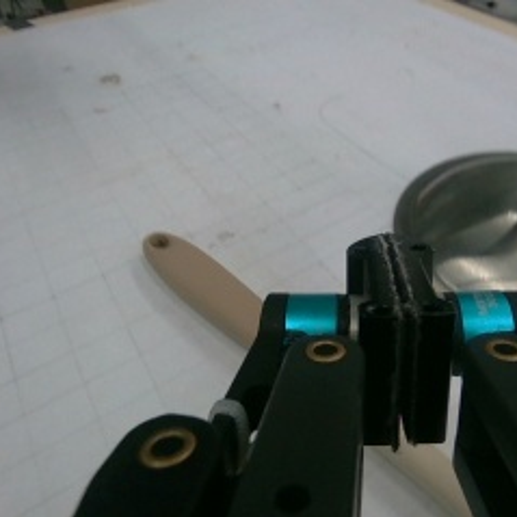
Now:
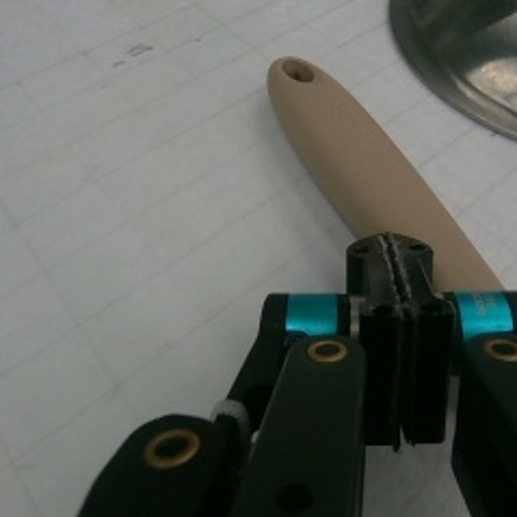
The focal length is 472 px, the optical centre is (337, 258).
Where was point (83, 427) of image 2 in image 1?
hidden
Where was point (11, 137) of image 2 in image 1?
[140, 297]
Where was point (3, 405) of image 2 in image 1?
hidden
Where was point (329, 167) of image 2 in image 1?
hidden
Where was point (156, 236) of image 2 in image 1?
[226, 374]
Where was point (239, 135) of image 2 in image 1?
hidden
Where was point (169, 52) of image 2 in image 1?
[244, 240]
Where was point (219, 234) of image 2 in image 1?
hidden
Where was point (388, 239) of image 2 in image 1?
on the gripper
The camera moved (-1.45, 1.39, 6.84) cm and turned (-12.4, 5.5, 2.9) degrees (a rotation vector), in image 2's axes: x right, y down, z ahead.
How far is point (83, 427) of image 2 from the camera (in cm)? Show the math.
In image 1: hidden, so can't triangulate
Depth ~ 9.9 cm
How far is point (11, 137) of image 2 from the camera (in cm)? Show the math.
In image 1: (140, 297)
Lens distortion: small
Without the rotation = (140, 297) rotated by (12.4, -5.5, -2.9) degrees = (83, 205)
Shift in x = 83 - 11 = 72 px
Pixels from centre = 83 - 337 = -254 px
Depth = (focal length * move right - pixels from centre * move ahead) / shift = (472 * (-1.45) - (-254) * 6.84) / 72 = (-684.4 - (-1737.36)) / 72 = 1052.96 / 72 = 14.6 cm
